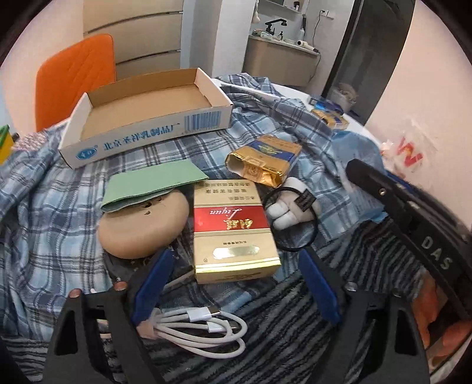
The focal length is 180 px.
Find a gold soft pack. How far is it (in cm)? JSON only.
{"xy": [262, 159], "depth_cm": 16.8}
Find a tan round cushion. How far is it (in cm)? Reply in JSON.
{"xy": [142, 227], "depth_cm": 11.6}
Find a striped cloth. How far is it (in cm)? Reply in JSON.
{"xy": [295, 340], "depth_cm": 9.1}
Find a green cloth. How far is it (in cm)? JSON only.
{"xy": [153, 183], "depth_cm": 14.5}
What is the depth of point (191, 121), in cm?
21.0
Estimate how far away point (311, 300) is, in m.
0.10
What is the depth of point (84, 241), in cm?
12.6
